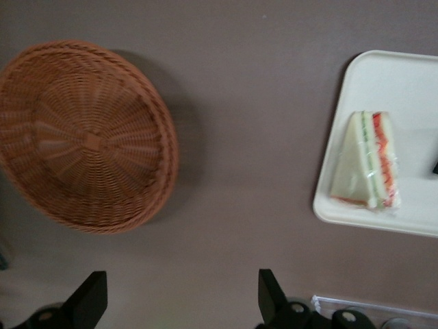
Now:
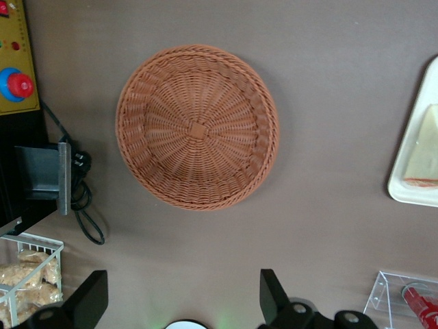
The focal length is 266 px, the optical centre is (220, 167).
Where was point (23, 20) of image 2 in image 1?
out of view
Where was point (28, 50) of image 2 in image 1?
out of view
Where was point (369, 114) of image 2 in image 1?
[287, 122]
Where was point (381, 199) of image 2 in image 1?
[308, 218]
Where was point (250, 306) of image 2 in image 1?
out of view
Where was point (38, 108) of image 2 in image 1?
out of view
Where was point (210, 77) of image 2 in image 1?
[101, 79]
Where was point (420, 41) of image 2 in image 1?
[336, 39]
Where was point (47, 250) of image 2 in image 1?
out of view
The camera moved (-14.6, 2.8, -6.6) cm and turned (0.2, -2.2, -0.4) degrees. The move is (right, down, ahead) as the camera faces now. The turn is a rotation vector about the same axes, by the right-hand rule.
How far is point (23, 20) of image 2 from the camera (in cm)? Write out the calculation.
Same point in image 1: out of view, so can't triangulate
Depth ≈ 48.0 cm
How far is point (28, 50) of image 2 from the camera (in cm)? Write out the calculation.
Same point in image 1: out of view, so can't triangulate
Depth ≈ 49.4 cm
